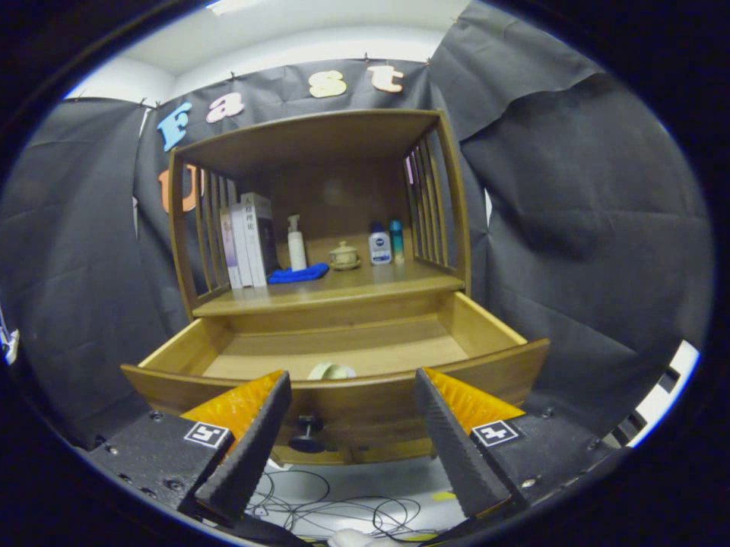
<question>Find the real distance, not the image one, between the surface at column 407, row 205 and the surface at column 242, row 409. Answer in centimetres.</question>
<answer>I get 73.1 centimetres.</answer>
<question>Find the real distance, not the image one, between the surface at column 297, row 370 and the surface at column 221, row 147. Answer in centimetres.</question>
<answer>I get 54.7 centimetres.</answer>
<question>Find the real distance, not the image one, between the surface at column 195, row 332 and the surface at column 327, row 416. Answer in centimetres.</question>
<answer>I get 32.4 centimetres.</answer>
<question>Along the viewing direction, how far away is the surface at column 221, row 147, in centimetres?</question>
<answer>Its depth is about 39.4 centimetres.</answer>
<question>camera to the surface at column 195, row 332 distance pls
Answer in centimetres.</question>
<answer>Approximately 35.9 centimetres.</answer>
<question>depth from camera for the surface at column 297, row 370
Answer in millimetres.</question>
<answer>The camera is 376 millimetres from the surface at column 297, row 370.</answer>
